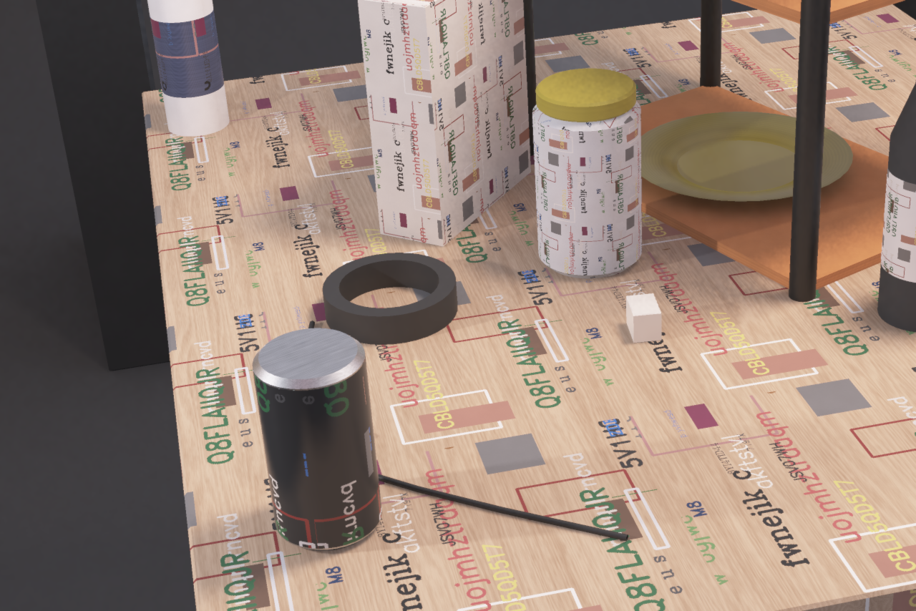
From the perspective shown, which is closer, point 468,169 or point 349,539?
point 349,539

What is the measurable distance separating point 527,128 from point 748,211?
21.4 cm

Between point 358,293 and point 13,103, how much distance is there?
3.142 meters

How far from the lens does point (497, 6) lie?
131.0 cm

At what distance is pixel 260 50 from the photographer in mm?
4384

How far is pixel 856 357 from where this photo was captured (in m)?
1.119

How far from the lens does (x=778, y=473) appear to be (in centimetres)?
100.5

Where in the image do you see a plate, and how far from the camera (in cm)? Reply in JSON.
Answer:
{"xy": [733, 156], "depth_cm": 139.8}

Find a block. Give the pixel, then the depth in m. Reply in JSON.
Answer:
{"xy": [643, 318], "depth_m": 1.145}

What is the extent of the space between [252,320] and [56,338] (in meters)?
1.919

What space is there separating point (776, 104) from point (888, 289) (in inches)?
16.58

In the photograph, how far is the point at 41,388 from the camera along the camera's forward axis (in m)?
2.883

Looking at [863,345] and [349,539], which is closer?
[349,539]

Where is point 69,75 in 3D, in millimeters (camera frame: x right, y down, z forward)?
(-642, -381, 2646)

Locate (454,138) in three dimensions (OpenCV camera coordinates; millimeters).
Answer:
(-3, -135, 1288)

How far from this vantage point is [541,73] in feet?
5.372

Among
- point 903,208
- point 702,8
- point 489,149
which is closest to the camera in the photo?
point 903,208

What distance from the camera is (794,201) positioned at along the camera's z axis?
3.801ft

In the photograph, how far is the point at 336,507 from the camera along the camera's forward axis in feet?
3.104
